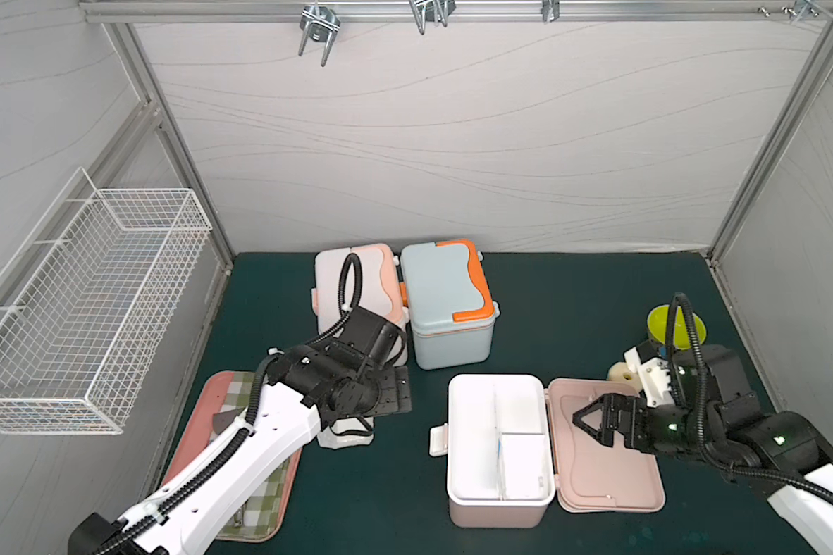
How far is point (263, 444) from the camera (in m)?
0.479
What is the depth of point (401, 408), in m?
0.724
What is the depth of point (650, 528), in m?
0.842
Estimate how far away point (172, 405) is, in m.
1.039
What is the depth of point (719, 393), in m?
0.552
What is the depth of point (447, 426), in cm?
81.9
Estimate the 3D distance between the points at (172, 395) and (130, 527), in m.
0.701
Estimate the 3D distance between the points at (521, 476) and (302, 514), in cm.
36.7
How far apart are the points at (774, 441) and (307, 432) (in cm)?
46.3
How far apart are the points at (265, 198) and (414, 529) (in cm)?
75.8
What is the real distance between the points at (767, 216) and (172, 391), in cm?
129.0
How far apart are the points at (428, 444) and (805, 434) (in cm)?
51.0
